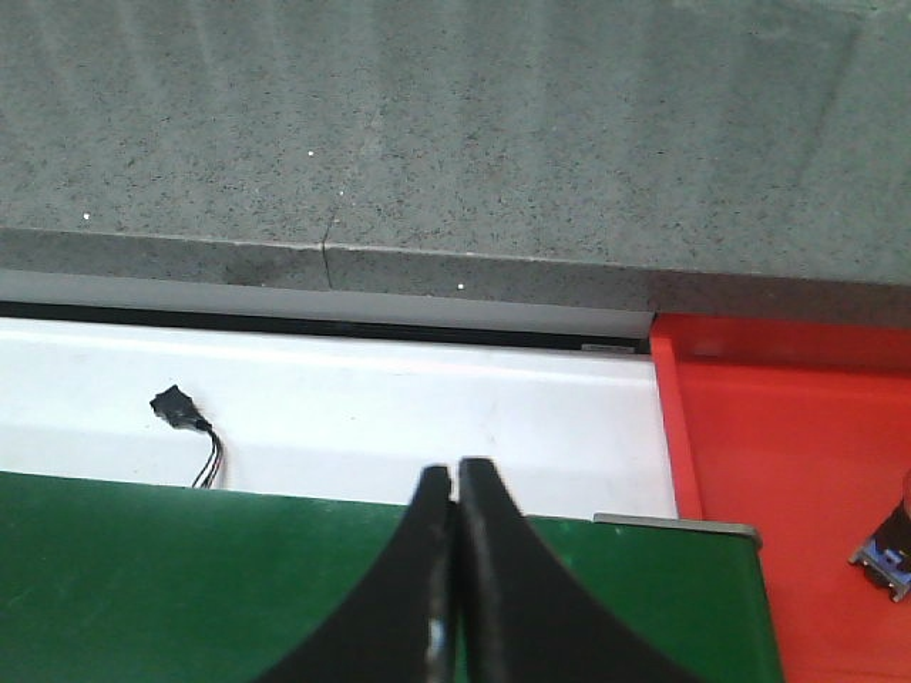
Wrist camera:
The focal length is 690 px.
**Question:** What is the depth gap between the gripper fingertips and the small black plug, along the approach direction only (millimetres)? Leave out the unit.
**Answer:** 327

**Question:** The gripper needs to line up with the small black plug; what side-to-side move does that take (millimetres)? Leave out the unit. Use signs: + is right.
**Answer:** -189

